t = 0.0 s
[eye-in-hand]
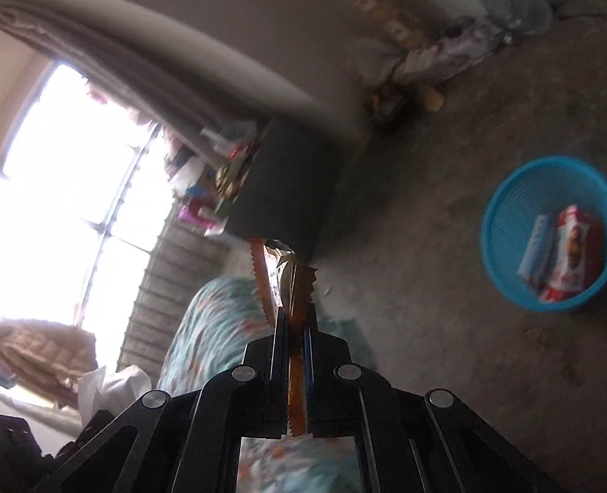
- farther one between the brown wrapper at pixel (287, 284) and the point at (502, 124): the point at (502, 124)
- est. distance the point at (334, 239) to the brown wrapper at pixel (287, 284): 1.075 metres
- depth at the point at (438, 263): 0.740 metres
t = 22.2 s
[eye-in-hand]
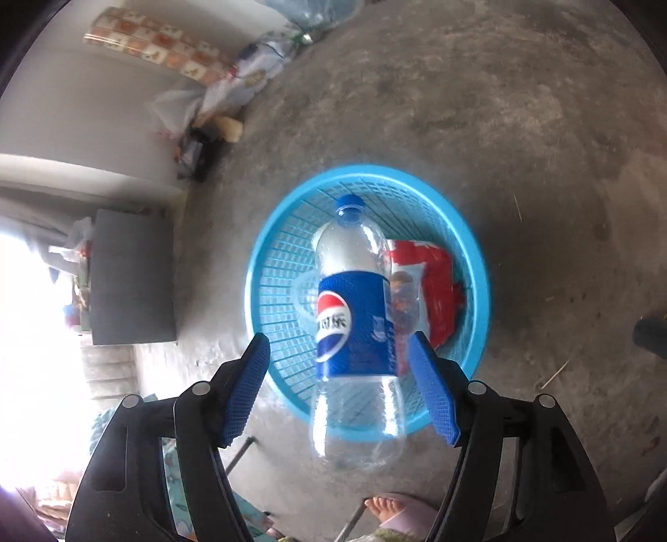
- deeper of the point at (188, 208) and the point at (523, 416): the point at (188, 208)
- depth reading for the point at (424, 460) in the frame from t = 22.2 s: 0.357 metres
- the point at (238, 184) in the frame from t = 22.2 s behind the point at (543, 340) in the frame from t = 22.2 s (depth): 0.430 metres
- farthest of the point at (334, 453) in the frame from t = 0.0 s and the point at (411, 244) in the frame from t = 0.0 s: the point at (411, 244) in the frame from t = 0.0 s
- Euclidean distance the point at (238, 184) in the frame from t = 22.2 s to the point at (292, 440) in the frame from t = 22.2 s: 0.735 metres
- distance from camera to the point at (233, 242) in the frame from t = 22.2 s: 0.693 metres
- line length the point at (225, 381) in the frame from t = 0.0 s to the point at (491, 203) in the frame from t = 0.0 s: 0.520 metres
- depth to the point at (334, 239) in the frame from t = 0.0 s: 1.195 metres
